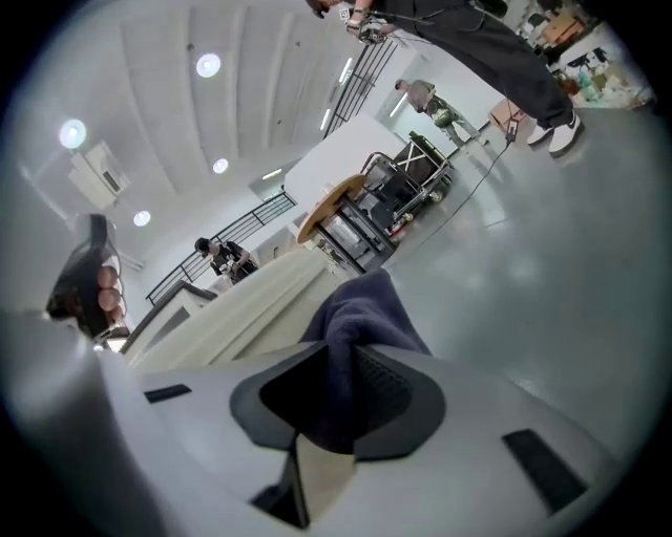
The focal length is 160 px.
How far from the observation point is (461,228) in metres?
0.697

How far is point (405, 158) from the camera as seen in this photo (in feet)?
6.247

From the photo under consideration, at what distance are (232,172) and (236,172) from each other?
168mm

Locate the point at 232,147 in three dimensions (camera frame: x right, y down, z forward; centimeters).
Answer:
(-381.7, -427.1, 440.8)

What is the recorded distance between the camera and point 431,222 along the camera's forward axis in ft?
3.805

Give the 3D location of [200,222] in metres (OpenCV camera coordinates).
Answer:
(-4.752, -1.429, 4.421)

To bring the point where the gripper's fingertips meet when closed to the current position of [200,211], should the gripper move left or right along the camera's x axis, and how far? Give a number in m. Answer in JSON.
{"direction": "left", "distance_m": 4.847}

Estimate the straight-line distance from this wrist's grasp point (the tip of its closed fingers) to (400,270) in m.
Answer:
0.953

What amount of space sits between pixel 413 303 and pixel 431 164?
212.1 cm

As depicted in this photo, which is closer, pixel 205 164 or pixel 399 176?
pixel 399 176

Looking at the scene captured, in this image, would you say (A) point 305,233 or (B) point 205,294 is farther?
(A) point 305,233

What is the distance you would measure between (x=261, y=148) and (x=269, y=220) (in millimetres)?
3416

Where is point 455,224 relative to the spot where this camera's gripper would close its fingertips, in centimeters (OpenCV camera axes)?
(68.7, -27.8, 67.4)

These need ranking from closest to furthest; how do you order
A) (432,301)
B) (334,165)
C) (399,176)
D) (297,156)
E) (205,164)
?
(432,301) → (399,176) → (334,165) → (205,164) → (297,156)

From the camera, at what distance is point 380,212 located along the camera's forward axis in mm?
1888

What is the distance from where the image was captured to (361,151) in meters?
2.936

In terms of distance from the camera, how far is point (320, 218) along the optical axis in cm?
151.7

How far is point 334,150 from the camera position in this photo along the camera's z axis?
3.291 meters

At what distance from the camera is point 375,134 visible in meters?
2.540

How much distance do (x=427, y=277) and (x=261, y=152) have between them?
7859 millimetres

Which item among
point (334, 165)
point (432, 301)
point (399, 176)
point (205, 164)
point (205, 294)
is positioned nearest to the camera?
point (432, 301)

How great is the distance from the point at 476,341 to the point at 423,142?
282.7cm

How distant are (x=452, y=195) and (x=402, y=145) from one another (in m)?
1.961

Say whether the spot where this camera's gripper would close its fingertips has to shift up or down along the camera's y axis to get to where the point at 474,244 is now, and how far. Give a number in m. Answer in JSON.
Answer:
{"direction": "up", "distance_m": 0.129}

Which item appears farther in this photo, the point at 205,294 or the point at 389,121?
the point at 389,121

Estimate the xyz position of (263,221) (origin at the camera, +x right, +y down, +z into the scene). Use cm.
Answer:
(-265.0, -151.3, 529.6)

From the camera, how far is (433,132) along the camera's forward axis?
129.45 inches
